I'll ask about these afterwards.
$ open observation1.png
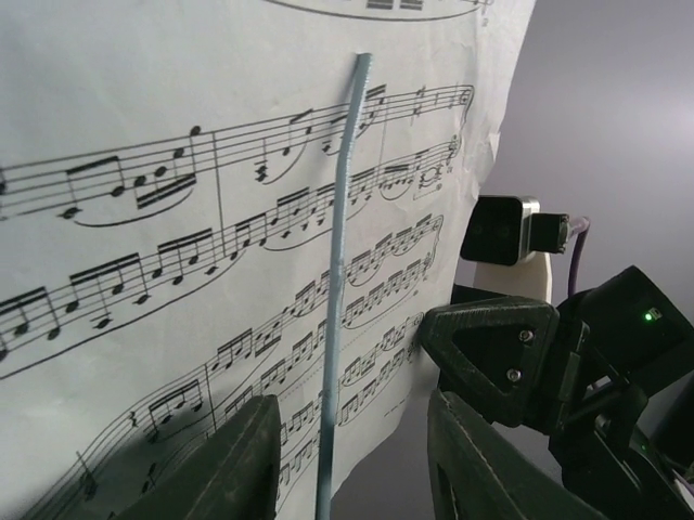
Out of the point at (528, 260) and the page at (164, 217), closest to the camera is the page at (164, 217).
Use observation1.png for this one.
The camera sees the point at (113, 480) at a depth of 79 mm.
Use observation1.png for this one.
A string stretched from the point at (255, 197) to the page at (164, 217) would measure 20 mm.
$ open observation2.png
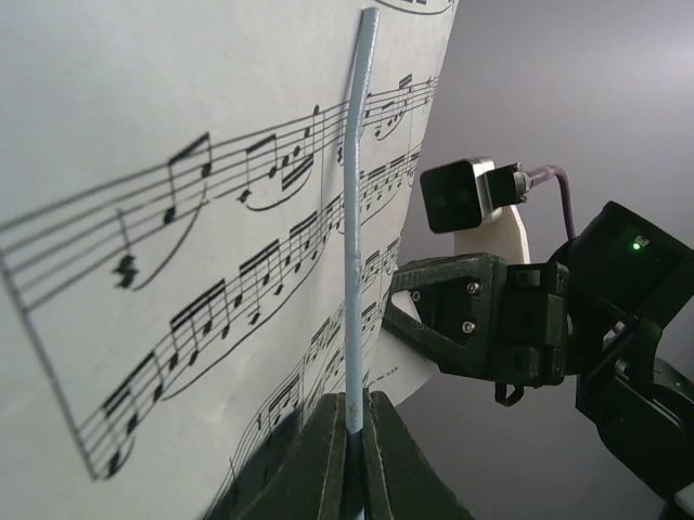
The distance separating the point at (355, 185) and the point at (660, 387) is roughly 253 mm.
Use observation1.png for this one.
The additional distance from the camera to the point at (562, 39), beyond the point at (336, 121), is 501 mm.
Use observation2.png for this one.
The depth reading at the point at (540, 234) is 640 mm.
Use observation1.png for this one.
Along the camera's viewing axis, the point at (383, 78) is 103 mm out.
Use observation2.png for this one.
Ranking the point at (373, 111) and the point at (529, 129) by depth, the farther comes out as the point at (529, 129).
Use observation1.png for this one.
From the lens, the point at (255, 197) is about 85 mm away.
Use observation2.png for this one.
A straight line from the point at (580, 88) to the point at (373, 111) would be 592 mm long.
